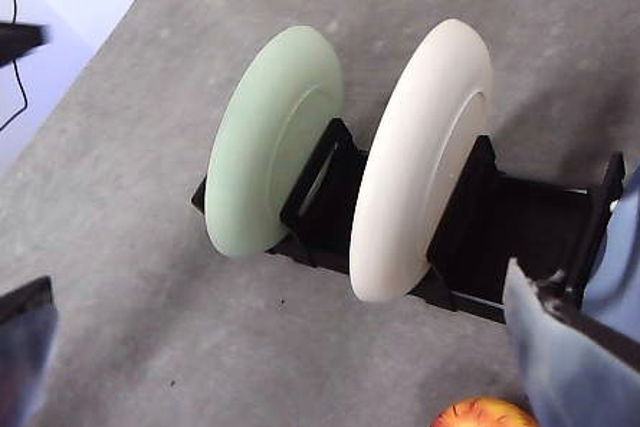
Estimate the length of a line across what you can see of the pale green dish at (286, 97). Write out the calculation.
Physical size ~ 18.2 cm
Edge pixels: (220, 252), (317, 34)
Apparent size = sqrt((317 - 220)**2 + (252 - 34)**2) = 239 px
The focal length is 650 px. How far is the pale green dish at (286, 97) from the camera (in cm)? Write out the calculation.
Distance from the camera = focal length * physical size / apparent size = 650 * 18.2 / 239 = 49.5 cm
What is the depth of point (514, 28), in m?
0.620
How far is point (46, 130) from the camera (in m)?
0.953
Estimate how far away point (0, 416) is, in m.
0.094
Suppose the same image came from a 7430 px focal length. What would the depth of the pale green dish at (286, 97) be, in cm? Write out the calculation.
Distance from the camera = focal length * physical size / apparent size = 7430 * 18.2 / 239 = 565.8 cm
